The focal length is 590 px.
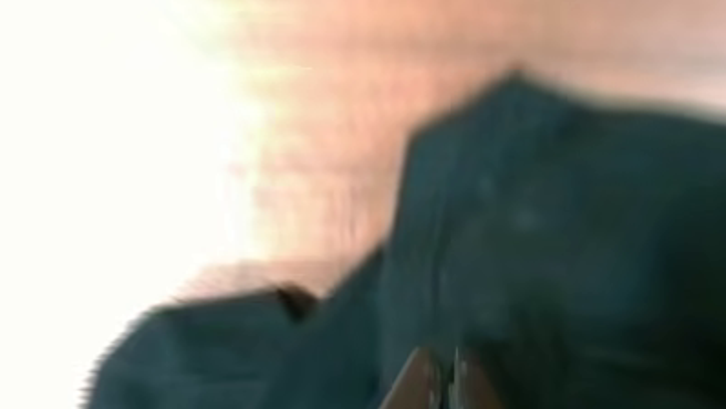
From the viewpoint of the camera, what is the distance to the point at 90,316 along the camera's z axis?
0.225 meters

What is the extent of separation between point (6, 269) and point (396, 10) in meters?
0.164

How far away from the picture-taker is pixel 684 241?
217 millimetres

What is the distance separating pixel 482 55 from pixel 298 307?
0.117 metres

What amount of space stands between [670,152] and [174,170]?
0.616ft

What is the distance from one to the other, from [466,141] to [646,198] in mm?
74

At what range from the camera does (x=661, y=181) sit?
218 mm

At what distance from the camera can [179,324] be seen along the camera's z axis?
8.48 inches

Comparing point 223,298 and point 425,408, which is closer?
point 425,408

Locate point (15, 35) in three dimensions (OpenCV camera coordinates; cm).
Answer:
(-11.9, -5.9, 22.0)

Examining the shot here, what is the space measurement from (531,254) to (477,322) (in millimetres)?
32

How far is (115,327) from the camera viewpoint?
225mm

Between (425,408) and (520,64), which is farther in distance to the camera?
(520,64)

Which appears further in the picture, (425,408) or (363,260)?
(363,260)

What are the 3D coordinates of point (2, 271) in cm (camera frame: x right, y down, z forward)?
(-12.2, 2.2, 22.4)

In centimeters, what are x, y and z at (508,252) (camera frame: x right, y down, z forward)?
(5.4, 1.8, 21.7)

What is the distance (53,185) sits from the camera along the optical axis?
0.223 metres

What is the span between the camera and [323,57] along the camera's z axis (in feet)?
0.728

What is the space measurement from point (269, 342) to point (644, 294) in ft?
0.455

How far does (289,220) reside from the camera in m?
0.224

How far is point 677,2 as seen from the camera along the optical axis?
8.77 inches
